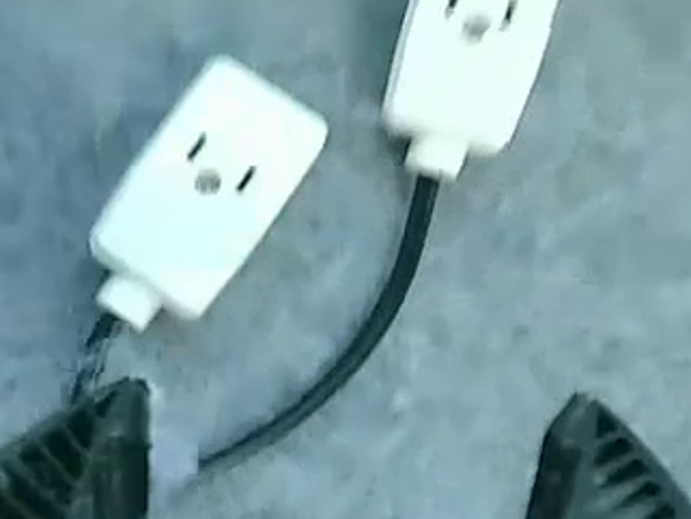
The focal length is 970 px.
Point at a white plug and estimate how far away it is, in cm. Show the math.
Pixel: (233, 149)
Edge pixels: (117, 315), (276, 88)
Apparent span = √((276 - 117)² + (315 - 88)²) = 277 px
True span ≈ 6.2 cm
Depth = focal length · true span / apparent span = 970 · 6.2 / 277 = 21.7 cm
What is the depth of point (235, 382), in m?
0.22
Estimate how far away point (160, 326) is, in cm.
21.8
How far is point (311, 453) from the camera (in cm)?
21.5
